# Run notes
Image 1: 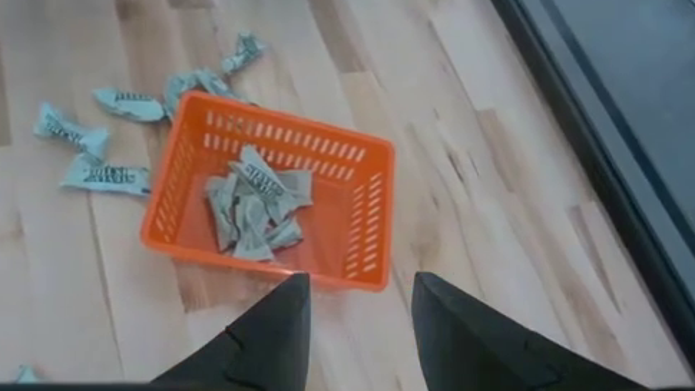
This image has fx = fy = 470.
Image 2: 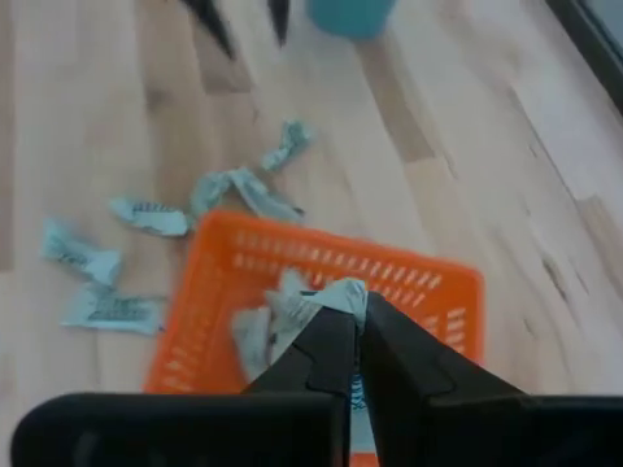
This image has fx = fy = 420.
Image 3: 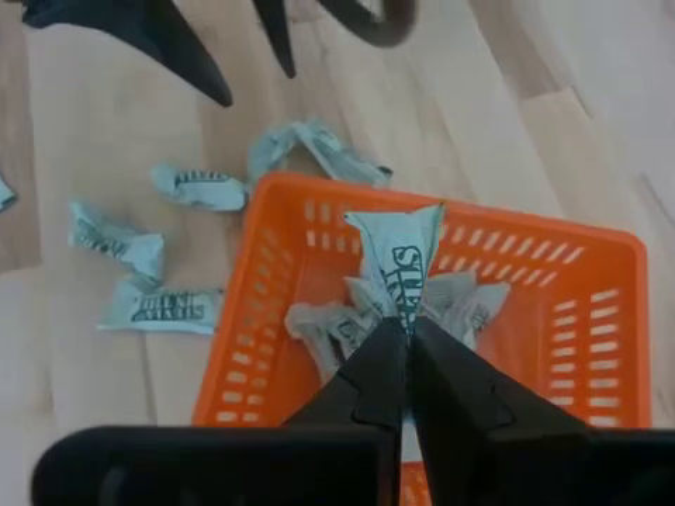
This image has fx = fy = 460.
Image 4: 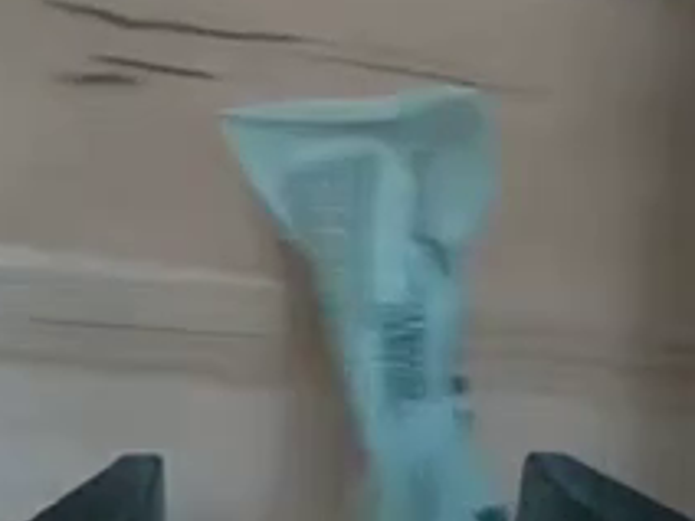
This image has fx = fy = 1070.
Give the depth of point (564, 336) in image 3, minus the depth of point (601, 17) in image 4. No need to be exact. 2 inches
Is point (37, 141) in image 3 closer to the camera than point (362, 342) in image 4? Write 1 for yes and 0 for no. 0
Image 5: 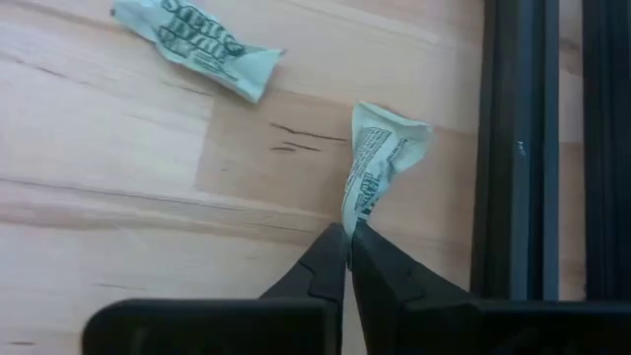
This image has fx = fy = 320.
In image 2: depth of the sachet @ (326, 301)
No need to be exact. 4 inches
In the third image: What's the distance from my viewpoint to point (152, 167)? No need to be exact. 10 inches
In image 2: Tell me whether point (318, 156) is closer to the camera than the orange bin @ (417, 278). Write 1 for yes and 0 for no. 0
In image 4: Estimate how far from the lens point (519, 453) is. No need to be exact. 5 inches
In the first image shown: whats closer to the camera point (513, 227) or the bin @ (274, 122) The bin @ (274, 122)
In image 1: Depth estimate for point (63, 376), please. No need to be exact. 10 inches
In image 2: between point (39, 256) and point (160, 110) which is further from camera Point (160, 110)
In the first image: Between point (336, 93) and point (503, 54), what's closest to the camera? Point (336, 93)
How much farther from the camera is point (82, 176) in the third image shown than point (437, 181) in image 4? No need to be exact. 5 inches
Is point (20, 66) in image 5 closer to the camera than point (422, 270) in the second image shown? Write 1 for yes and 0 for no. 1
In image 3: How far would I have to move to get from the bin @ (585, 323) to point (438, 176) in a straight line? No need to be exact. 4 inches
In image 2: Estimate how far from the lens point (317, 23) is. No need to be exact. 15 inches
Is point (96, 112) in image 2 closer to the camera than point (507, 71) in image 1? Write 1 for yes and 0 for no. 1
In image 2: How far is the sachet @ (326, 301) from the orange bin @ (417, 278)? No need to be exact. 6 inches
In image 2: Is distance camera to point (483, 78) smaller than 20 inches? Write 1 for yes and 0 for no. 1
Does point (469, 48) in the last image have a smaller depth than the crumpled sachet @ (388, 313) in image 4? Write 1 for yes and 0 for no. 0
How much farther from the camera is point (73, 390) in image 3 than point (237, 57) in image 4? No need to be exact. 3 inches
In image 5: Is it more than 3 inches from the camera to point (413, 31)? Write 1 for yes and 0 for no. 1
